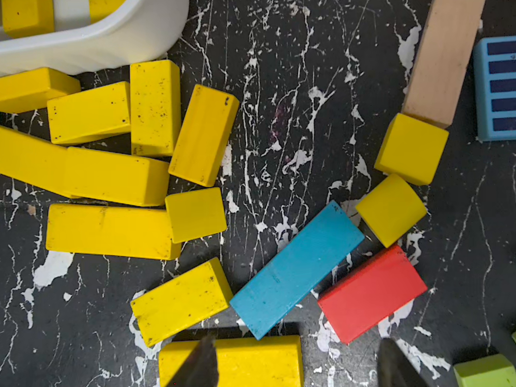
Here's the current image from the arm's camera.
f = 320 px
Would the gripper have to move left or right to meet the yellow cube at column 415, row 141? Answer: right
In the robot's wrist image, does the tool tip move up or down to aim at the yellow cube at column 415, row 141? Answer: up
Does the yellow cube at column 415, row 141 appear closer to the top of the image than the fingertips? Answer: yes
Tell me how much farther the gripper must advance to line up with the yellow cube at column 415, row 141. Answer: 10.8 centimetres
